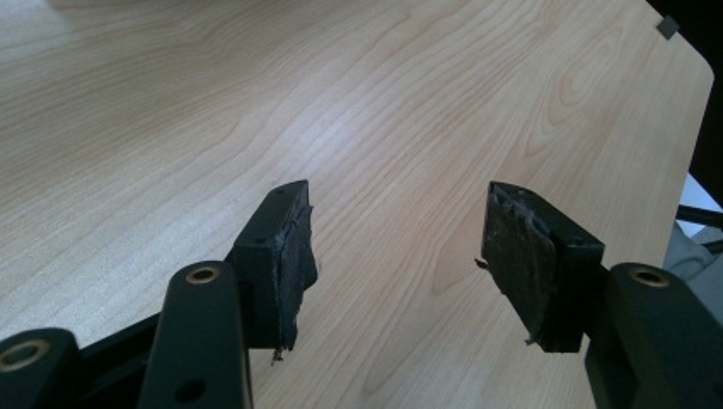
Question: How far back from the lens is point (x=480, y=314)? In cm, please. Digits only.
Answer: 19.3

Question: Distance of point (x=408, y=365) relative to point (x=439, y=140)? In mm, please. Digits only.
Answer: 130

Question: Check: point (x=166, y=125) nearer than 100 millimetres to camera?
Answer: No

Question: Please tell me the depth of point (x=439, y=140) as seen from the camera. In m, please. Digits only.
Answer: 0.228

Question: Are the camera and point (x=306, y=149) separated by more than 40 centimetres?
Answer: No

